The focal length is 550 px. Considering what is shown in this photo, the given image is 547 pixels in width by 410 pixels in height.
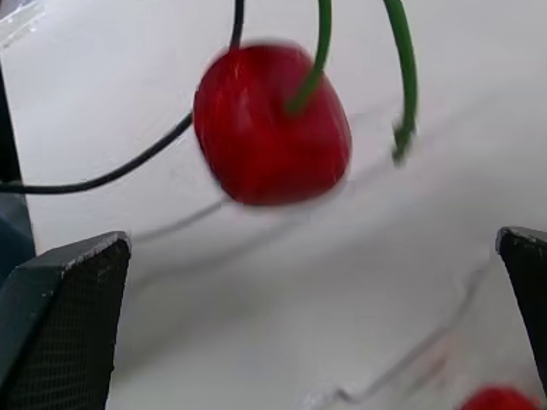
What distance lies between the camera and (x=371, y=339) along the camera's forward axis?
249mm

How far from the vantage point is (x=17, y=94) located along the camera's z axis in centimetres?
50.3

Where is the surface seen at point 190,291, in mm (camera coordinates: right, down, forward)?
(-46, 48, 301)

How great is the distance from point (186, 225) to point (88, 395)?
10.07 inches

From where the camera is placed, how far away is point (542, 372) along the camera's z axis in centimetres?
8.7

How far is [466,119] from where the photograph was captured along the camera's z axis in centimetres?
30.4

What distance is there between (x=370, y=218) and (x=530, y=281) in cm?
19.8

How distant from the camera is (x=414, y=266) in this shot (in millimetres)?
263

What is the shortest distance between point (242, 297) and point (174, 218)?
0.077 m

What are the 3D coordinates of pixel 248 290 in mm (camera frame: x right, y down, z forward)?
(-14, 45, 288)

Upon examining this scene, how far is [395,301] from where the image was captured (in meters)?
0.256

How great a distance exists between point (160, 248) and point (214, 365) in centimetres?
8.7

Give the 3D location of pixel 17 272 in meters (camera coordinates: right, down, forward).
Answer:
(-0.034, 0.009, 0.072)

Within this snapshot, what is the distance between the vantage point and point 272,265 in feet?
0.962

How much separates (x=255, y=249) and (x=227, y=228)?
0.99 inches

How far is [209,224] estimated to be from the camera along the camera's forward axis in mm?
325

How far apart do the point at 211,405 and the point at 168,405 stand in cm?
2.4

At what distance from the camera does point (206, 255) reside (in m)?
0.312
